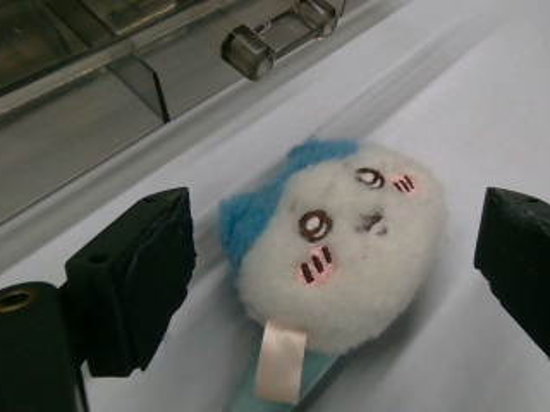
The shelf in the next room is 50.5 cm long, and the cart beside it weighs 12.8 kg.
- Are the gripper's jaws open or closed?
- open, not touching each other
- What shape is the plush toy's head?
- rounded, roughly oval
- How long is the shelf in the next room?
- The shelf in the next room is 50.5 cm long.
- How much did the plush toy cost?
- The photo can't show what the plush toy cost.
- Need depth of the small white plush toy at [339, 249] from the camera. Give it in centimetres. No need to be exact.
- 9 centimeters or so.
